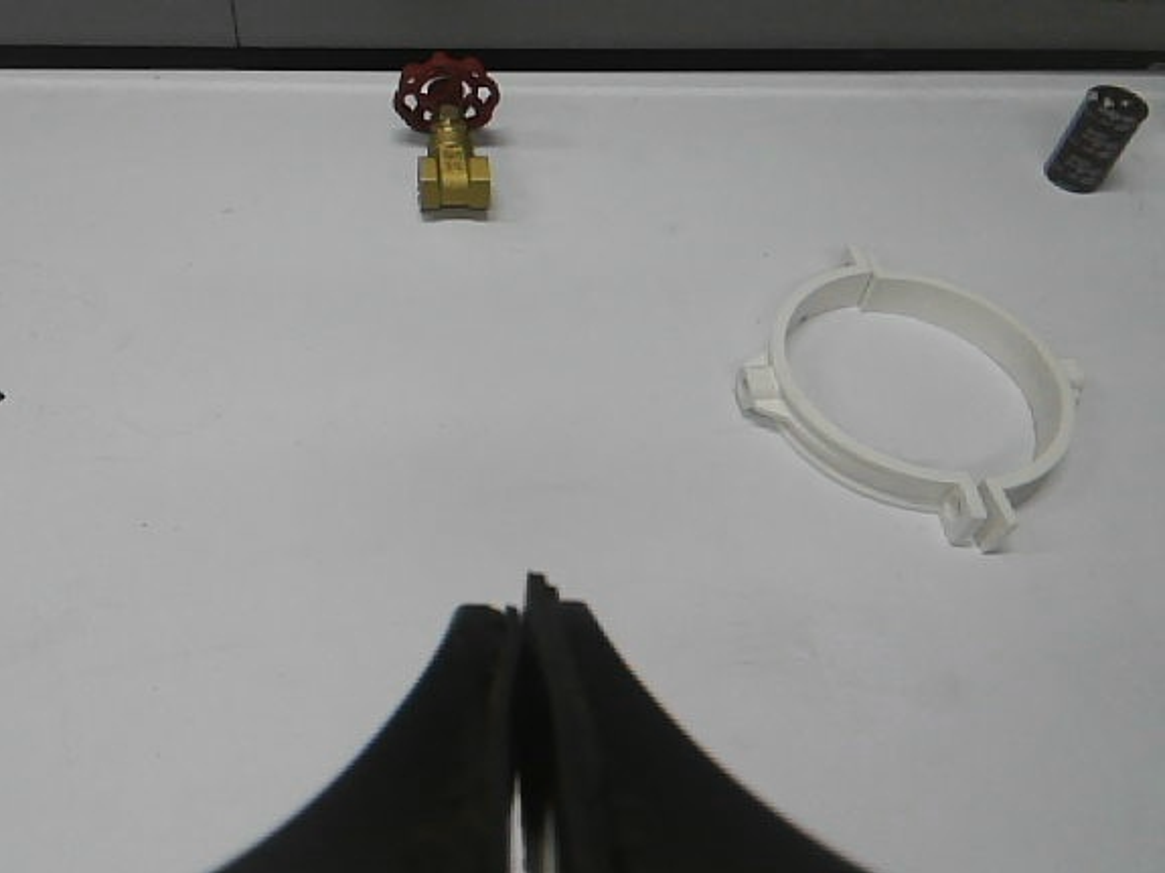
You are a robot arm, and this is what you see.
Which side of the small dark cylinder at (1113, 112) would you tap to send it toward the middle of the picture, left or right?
right
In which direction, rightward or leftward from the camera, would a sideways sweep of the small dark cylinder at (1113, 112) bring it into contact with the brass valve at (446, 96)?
leftward
